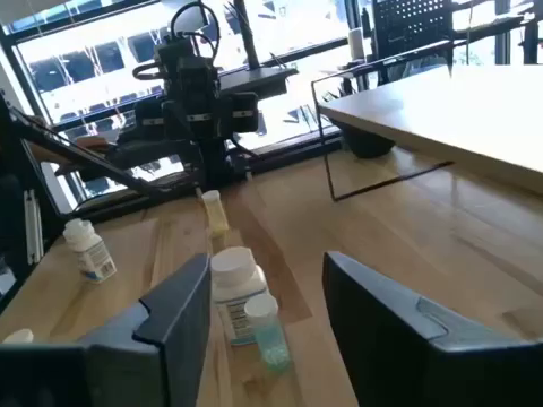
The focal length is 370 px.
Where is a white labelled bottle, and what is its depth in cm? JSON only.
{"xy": [86, 243], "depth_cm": 50.2}
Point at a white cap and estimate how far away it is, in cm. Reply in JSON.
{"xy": [234, 261], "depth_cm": 31.9}
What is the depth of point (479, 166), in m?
0.231
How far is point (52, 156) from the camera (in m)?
0.741
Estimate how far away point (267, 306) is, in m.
0.291
